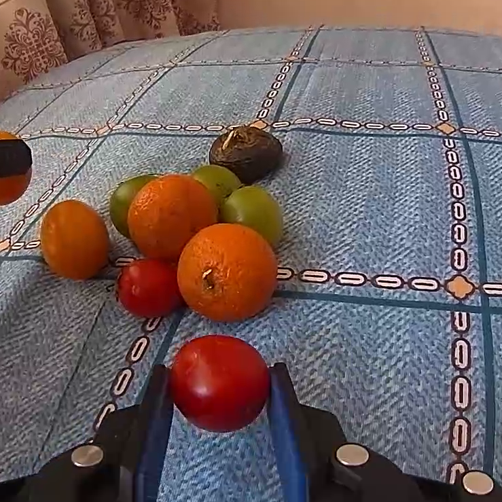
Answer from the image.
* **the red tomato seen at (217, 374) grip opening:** 0.027 meters
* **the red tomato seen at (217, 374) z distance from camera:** 0.108 meters
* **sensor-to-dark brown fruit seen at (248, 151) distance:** 0.220 meters
